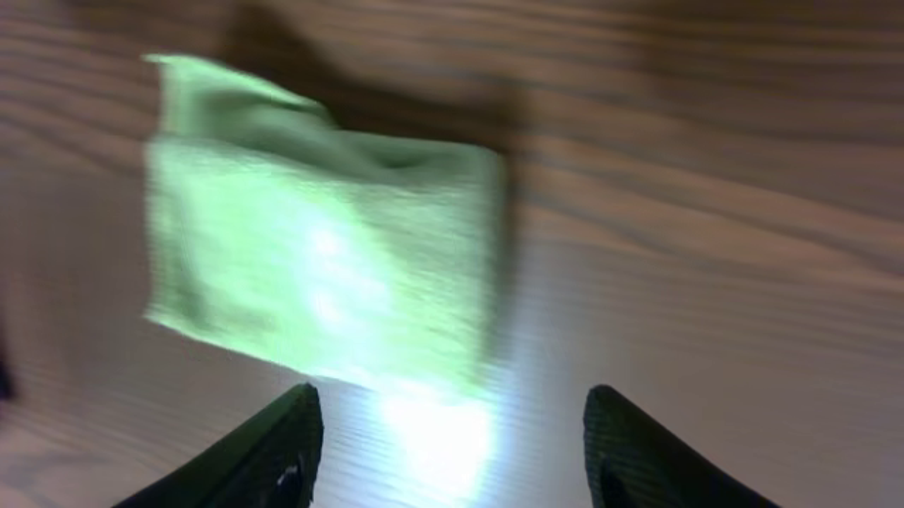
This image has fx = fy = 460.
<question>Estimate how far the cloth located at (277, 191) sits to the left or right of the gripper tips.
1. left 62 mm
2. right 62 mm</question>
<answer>1. left 62 mm</answer>
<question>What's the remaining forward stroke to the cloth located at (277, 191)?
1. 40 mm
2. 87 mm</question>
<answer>2. 87 mm</answer>
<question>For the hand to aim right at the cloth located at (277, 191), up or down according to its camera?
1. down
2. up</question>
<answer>2. up</answer>
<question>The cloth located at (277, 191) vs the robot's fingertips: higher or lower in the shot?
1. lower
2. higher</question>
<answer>2. higher</answer>
